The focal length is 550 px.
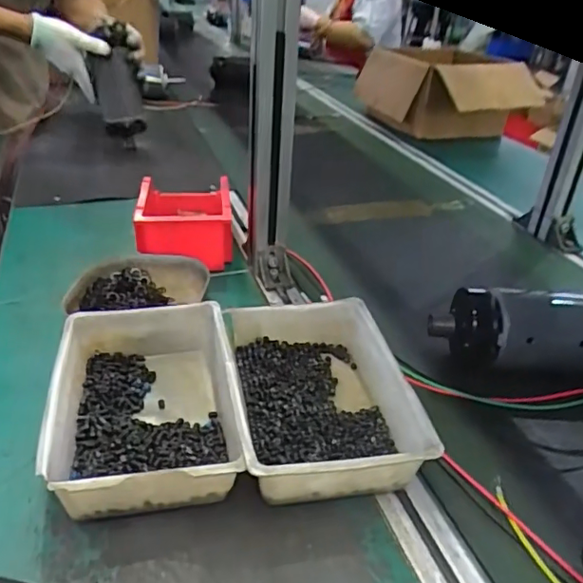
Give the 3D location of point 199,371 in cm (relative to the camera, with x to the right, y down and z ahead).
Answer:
(-8.6, 7.6, 51.4)

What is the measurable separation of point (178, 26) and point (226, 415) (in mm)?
2031

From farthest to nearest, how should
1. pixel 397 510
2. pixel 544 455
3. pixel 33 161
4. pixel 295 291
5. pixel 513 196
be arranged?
pixel 513 196 > pixel 33 161 > pixel 295 291 > pixel 544 455 > pixel 397 510

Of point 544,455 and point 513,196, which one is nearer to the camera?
point 544,455

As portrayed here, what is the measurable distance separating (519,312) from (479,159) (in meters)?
0.707

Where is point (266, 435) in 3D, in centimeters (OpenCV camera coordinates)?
(-2.0, 11.5, 43.4)

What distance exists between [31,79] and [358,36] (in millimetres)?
1111

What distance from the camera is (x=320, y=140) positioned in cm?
109.8

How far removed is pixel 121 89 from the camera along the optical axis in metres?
1.062

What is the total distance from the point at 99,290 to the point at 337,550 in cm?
38.8

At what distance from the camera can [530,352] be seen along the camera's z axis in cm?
51.0

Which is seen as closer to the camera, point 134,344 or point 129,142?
point 134,344

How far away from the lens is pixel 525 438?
0.471 metres

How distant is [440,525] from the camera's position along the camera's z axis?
1.275 feet

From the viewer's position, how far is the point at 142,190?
0.705 m

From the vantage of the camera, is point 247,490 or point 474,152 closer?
point 247,490

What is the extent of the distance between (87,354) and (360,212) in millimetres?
483

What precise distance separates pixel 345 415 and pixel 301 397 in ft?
0.137

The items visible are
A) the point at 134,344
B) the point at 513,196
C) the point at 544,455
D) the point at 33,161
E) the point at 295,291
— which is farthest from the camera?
the point at 513,196

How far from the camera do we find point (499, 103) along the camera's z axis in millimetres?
1060

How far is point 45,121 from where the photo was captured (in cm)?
102.9

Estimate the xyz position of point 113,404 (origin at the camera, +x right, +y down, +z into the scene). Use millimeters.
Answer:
(-152, 97, 466)

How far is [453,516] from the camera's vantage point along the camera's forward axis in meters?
0.391
